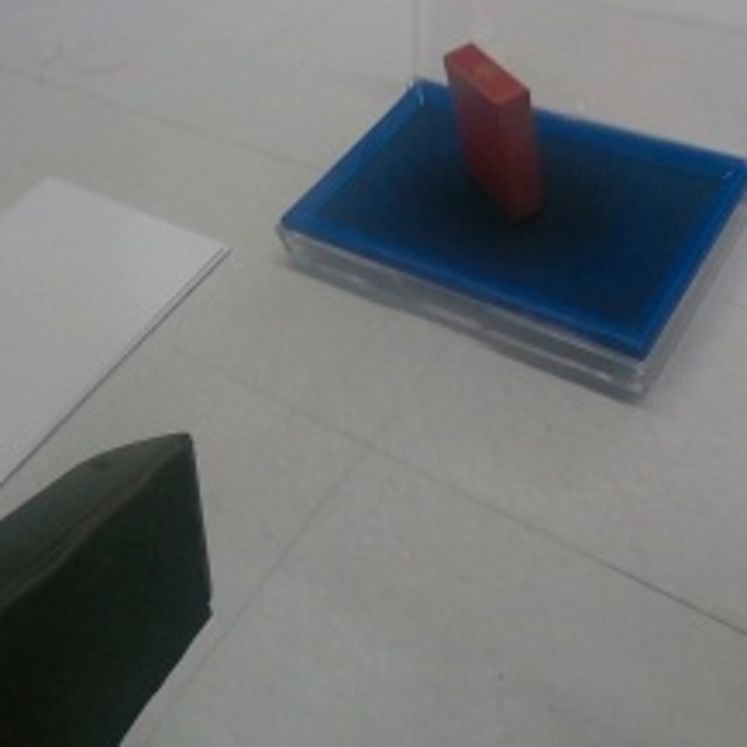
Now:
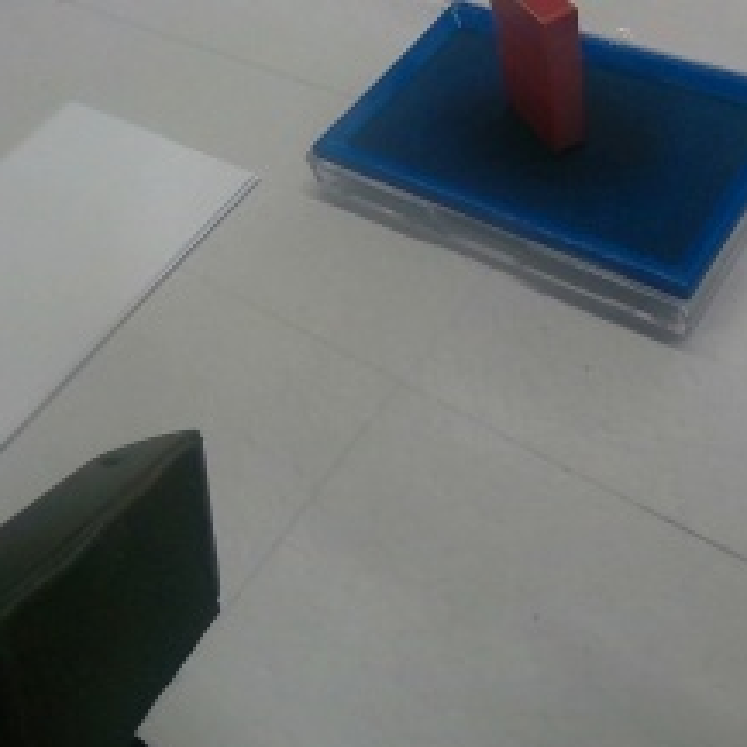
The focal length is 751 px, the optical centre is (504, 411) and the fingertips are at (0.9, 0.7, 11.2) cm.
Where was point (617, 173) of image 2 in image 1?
[574, 241]
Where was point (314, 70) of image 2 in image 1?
[284, 146]
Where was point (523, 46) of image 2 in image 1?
[480, 124]
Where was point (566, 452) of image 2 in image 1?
[529, 511]
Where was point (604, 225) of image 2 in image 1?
[561, 290]
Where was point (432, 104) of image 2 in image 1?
[396, 178]
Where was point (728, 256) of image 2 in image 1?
[680, 317]
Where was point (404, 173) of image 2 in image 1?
[370, 243]
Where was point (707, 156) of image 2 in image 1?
[659, 223]
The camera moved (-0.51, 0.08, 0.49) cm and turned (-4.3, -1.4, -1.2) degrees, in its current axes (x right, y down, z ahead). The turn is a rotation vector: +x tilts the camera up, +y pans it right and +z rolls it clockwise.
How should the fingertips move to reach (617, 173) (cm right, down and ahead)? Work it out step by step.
Same point in image 1: (574, 241)
Lens distortion: small
Corrected for the turn = (574, 241) rotated by (4.3, 1.4, 1.2) degrees = (598, 182)
Shift in x = 598 - 617 = -19 px
Pixels from centre = 598 - 504 = 94 px
Depth = (focal length * move right - pixels from centre * move ahead) / shift = (751 * (-0.51) - 94 * 0.49) / (-19) = (-383.01 - 46.06) / (-19) = -429.07 / (-19) = 22.6 cm
Right of the camera = (x - centre x) * depth / focal length = (617 - 504) * 22.6 / 751 = 3.4 cm
Down from the camera = (y - centre y) * depth / focal length = (173 - 411) * 22.6 / 751 = -7.2 cm
From the fingertips = (right, down, depth) - fingertips = (3.4, -7.2, 22.6) - (0.9, 0.7, 11.2) = (2.5, -7.9, 11.4) cm
Between the fingers? no
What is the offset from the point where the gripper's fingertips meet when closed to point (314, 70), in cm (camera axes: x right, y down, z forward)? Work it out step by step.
Same point in image 1: (284, 146)
Lens distortion: small
Corrected for the turn = (284, 146) rotated by (4.3, 1.4, 1.2) degrees = (304, 78)
Shift in x = 304 - 314 = -10 px
Pixels from centre = 304 - 504 = -200 px
Depth = (focal length * move right - pixels from centre * move ahead) / shift = (751 * (-0.51) - (-200) * 0.49) / (-10) = (-383.01 - (-98)) / (-10) = -285.01 / (-10) = 28.5 cm
Right of the camera ≈ -7.2 cm
Down from the camera ≈ -13.1 cm
From the fingertips = (right, down, depth) - fingertips = (-7.2, -13.1, 28.5) - (0.9, 0.7, 11.2) = (-8.1, -13.8, 17.3) cm
Between the fingers? no
